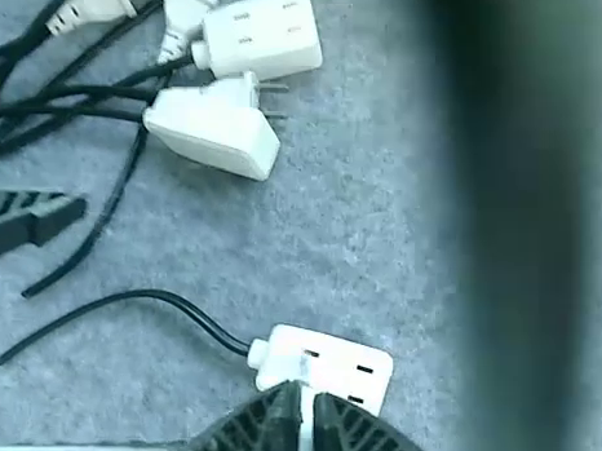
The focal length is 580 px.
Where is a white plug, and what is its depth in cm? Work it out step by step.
Position in the image: (264, 35)
Endpoints: (193, 55), (315, 25)
Size in the image = √((315 − 193)² + (55 − 25)²) = 126 px
Real size ≈ 5.5 cm
Depth = focal length × real size / size in the image = 580 × 5.5 / 126 = 25.3 cm
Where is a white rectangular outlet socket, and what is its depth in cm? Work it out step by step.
Position in the image: (353, 371)
Endpoints: (254, 352), (388, 383)
Size in the image = √((388 − 254)² + (383 − 352)²) = 138 px
Real size ≈ 5.6 cm
Depth = focal length × real size / size in the image = 580 × 5.6 / 138 = 23.5 cm
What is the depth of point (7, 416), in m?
0.251
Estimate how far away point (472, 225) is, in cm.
24.3
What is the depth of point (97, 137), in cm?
26.7
